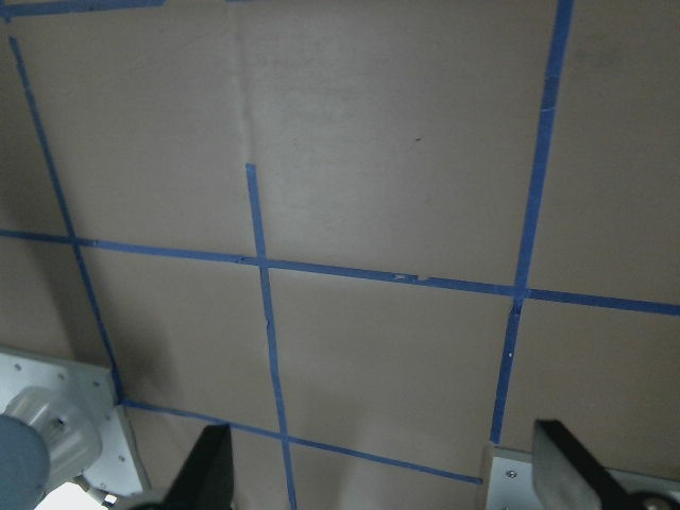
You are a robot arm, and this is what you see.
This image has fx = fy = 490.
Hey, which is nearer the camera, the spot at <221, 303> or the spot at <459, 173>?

spot at <459, 173>

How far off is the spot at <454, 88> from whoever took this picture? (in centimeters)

36.9

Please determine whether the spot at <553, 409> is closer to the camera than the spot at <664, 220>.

Nope.

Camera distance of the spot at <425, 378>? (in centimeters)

50.6

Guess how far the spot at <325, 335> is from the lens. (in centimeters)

52.0

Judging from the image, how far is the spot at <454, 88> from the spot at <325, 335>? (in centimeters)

27.7

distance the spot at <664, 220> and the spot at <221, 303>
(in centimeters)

42.1

